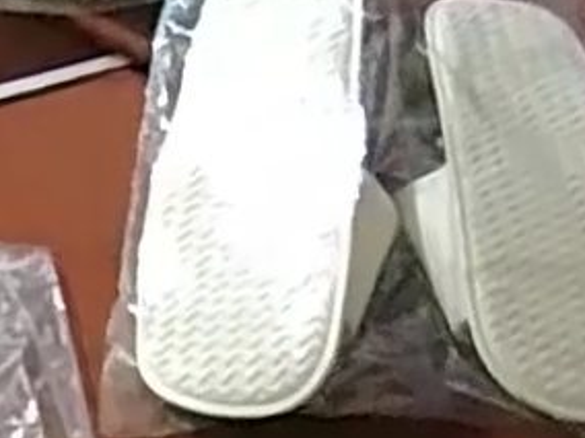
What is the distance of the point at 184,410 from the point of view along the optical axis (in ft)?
1.997

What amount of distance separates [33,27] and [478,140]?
0.839ft

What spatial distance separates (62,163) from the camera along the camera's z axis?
74.2cm

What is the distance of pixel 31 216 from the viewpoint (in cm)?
73.3

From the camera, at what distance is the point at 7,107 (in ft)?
2.433

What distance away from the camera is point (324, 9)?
691mm

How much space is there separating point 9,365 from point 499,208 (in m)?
0.246

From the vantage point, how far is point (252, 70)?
692 mm

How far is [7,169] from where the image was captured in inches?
28.93

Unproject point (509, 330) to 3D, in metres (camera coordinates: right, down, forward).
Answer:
(0.099, 0.051, 0.623)

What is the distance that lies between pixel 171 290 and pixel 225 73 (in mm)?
127

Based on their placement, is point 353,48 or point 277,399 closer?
point 277,399

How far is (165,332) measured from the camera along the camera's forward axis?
0.623 meters

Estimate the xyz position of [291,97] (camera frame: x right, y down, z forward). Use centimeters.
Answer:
(-0.1, -6.0, 67.0)

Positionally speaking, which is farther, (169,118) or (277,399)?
(169,118)

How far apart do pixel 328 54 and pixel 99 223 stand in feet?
0.540

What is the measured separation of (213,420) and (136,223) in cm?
11.4

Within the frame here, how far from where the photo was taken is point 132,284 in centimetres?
64.0

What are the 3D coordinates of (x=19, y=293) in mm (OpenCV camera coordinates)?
(-132, 36, 646)

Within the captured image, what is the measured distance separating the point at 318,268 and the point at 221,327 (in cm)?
5.2
